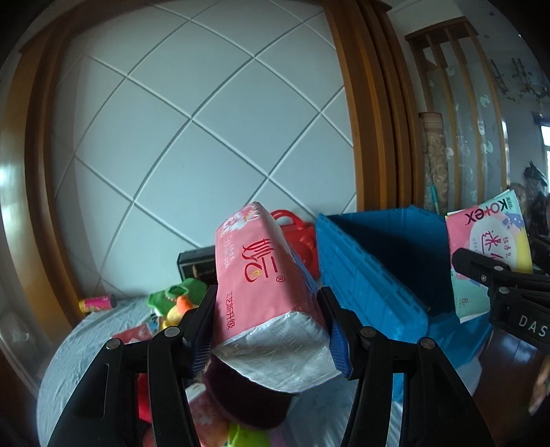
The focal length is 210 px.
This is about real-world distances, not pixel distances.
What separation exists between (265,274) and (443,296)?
697 mm

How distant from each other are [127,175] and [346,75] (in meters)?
1.09

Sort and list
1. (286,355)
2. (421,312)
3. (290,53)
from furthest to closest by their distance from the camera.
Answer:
1. (290,53)
2. (421,312)
3. (286,355)

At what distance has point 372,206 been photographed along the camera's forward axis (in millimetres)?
954

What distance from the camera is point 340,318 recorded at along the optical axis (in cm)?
8.5

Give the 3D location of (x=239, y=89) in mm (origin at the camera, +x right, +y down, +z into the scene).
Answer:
(-135, -619, 746)

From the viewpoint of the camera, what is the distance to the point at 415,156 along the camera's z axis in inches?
36.43

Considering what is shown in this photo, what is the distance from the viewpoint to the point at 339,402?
0.34 meters

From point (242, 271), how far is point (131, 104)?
959 mm

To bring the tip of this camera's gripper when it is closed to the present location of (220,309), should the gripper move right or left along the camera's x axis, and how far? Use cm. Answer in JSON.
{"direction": "left", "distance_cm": 2.5}

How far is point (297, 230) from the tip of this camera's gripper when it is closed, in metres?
0.67

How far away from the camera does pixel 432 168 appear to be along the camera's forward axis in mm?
1019

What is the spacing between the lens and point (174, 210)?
805 mm

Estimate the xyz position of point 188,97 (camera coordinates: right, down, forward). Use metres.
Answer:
(-0.344, -0.566, 0.695)

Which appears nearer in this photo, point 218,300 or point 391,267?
point 218,300

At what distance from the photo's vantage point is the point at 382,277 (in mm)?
286

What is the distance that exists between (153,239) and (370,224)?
0.87 metres

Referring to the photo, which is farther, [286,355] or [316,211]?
[316,211]

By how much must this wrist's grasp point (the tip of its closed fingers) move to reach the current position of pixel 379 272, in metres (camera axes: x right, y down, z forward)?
(0.170, 0.025, 0.169)

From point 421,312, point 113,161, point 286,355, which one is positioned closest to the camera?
point 286,355

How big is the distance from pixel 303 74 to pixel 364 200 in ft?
2.24

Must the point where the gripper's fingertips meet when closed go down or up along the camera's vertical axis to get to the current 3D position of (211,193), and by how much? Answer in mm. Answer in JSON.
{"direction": "up", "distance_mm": 204}

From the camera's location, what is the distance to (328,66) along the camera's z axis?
0.81 m

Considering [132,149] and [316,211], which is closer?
[132,149]

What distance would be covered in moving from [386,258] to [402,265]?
0.09m

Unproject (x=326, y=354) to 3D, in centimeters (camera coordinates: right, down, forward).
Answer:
(2.7, 5.9, 9.0)

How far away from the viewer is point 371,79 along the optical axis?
0.75 metres
